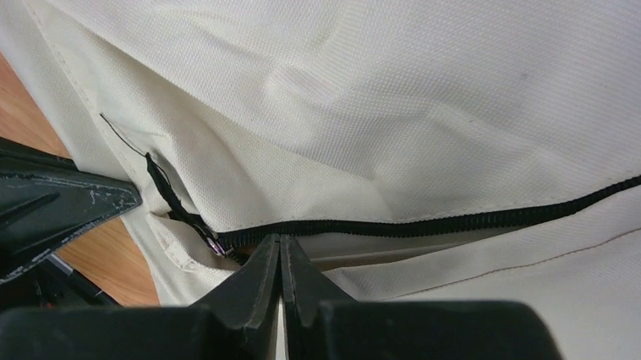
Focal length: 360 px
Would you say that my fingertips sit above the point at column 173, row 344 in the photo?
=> Yes.
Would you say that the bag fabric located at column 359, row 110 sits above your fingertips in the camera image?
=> Yes.
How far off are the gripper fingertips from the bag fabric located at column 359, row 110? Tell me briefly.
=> Distance from the fingertips to the bag fabric: 2.6 inches.
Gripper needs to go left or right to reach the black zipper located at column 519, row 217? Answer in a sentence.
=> Relative to my fingers, the black zipper located at column 519, row 217 is on my right.
